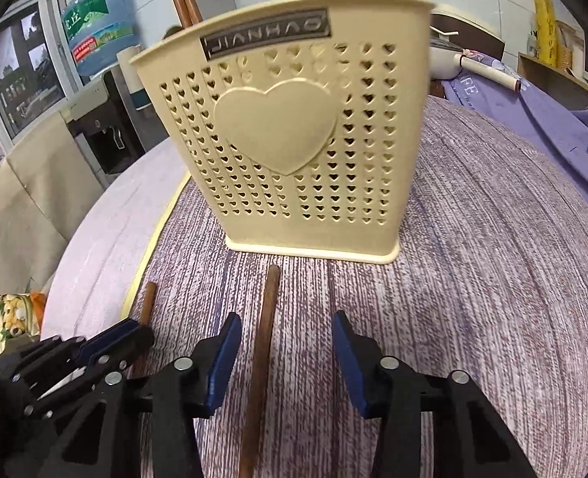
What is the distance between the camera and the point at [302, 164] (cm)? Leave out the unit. 11.8
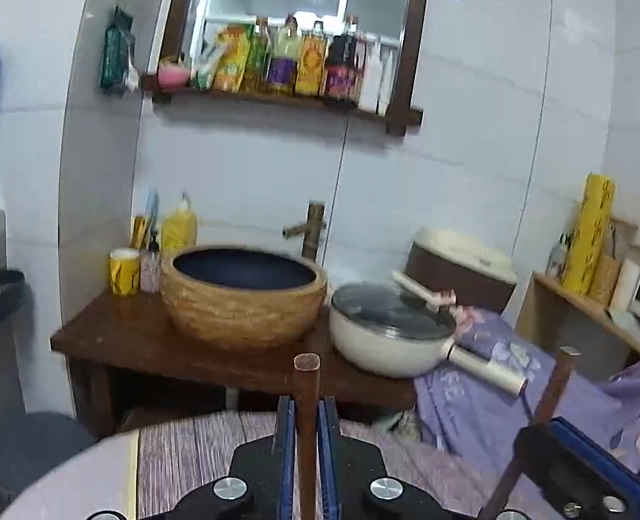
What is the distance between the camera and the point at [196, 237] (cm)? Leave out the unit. 114.9
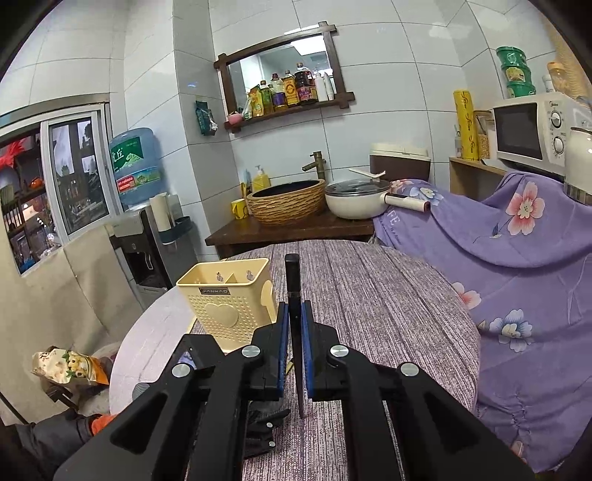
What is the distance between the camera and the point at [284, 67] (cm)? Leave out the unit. 100.4
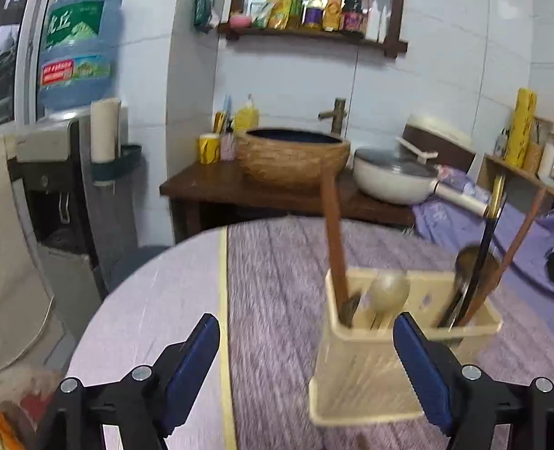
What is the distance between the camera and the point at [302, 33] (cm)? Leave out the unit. 88.2
